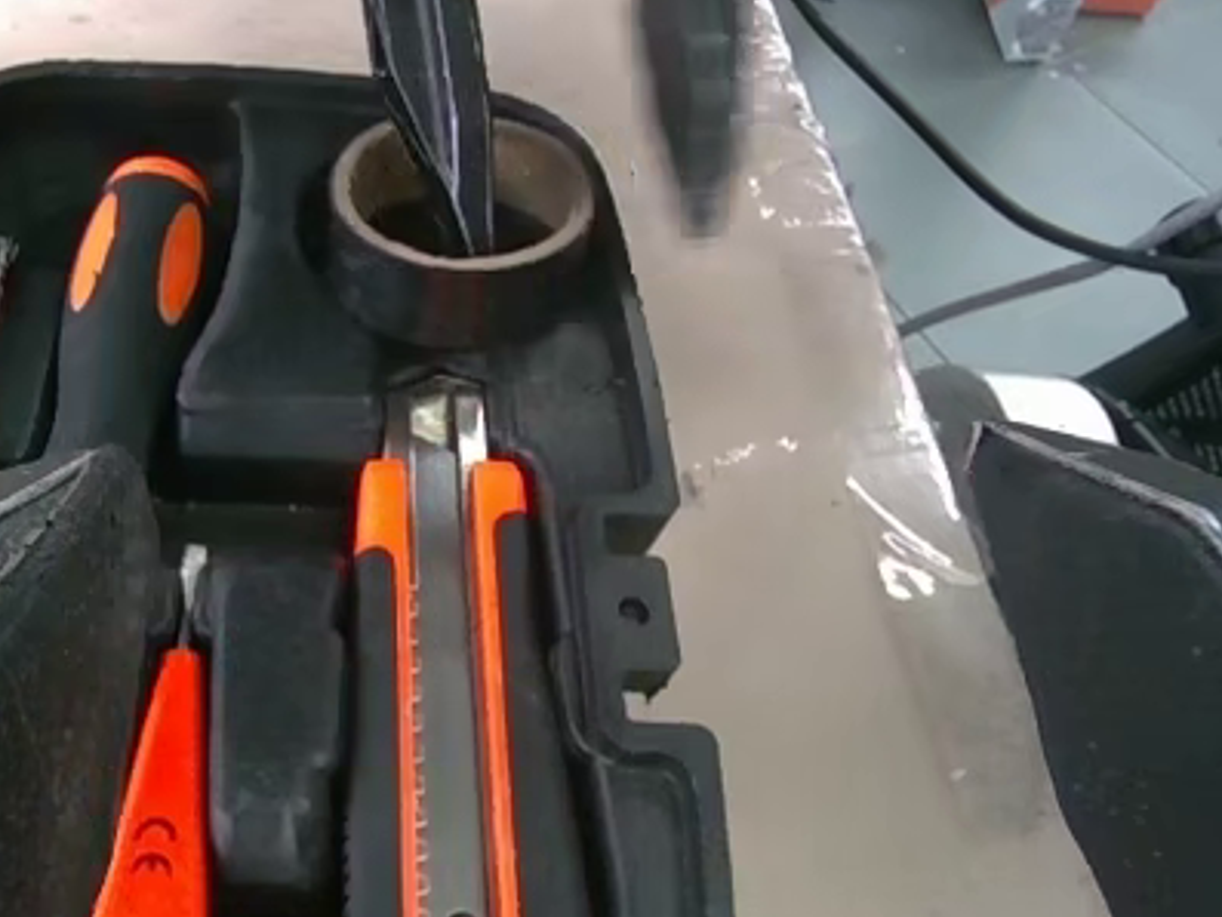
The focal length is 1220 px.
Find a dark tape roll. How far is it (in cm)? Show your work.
Pixel: (478, 269)
Opposite edges: (332, 238), (593, 231)
Size in the image = √((593 − 332)² + (238 − 231)²) = 261 px
True size ≈ 4.6 cm
Depth = focal length × true size ÷ size in the image = 1220 × 4.6 ÷ 261 = 21.5 cm
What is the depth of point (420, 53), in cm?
21.2
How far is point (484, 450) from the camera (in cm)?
20.8
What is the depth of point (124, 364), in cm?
20.8
